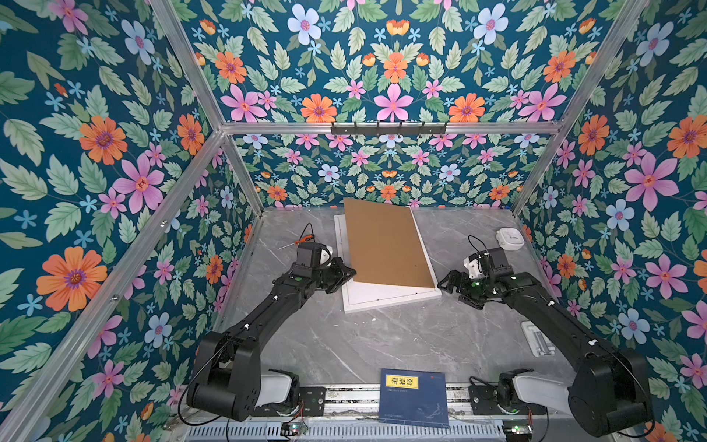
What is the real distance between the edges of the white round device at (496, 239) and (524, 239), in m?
0.12
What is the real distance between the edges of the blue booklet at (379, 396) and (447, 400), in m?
0.19
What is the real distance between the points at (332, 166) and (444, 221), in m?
0.53
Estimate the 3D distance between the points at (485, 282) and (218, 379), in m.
0.62
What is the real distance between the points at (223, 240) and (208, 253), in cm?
9.7
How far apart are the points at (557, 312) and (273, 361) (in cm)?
76.6
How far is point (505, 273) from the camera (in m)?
0.66
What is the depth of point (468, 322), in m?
0.90
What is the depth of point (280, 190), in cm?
118.1
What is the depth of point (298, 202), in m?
1.23
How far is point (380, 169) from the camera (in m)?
1.10
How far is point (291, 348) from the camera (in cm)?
84.7
